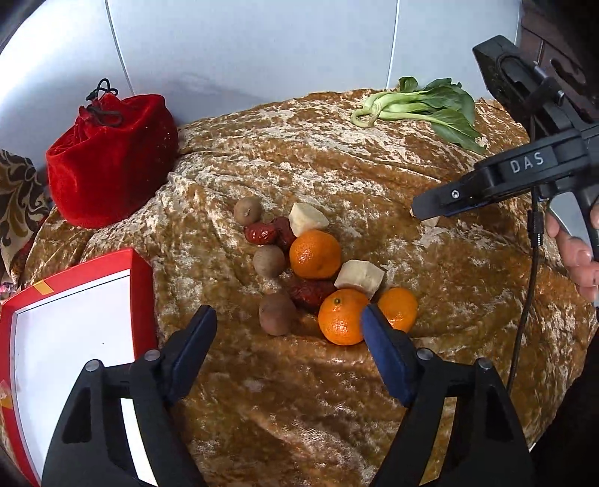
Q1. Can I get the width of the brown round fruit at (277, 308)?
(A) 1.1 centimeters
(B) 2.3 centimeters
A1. B

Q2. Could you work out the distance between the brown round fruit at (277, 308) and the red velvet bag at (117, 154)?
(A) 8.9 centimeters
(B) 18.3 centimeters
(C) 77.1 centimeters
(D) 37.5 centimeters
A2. B

